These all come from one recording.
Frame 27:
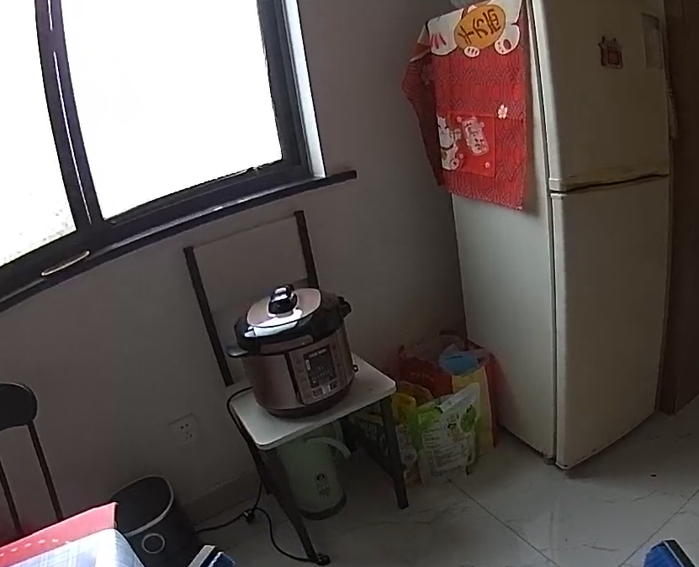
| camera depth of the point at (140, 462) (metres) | 1.4 |
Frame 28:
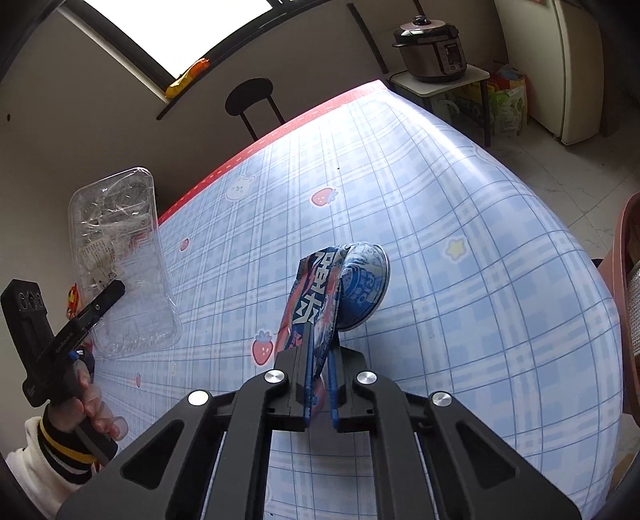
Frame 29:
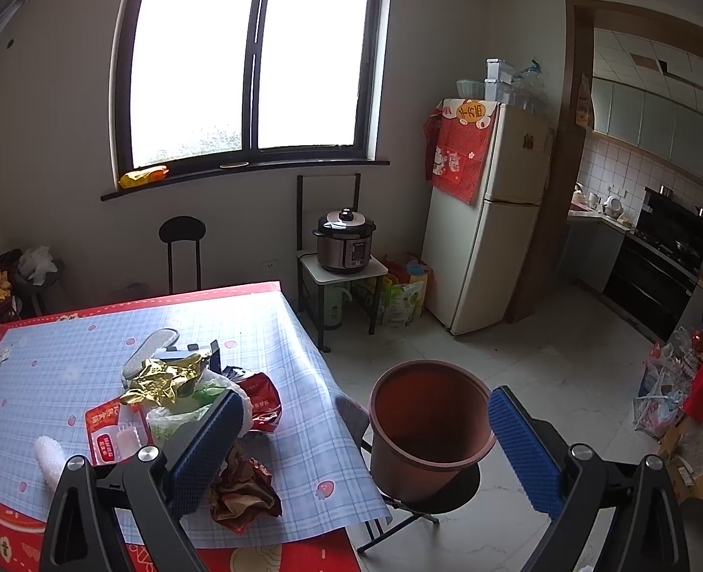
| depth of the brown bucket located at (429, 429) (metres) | 0.7 |
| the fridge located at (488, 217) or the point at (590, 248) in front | fridge located at (488, 217) |
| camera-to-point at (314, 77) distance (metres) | 1.4 |
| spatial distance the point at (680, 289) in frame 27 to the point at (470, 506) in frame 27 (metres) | 1.0 |
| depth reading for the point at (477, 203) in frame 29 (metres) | 1.4 |
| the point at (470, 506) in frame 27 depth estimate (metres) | 1.4 |
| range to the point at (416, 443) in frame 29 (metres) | 0.7 |
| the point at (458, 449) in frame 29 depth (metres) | 0.6 |
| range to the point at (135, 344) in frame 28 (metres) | 0.2 |
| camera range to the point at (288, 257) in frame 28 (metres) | 0.2 |
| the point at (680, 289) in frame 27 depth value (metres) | 1.4 |
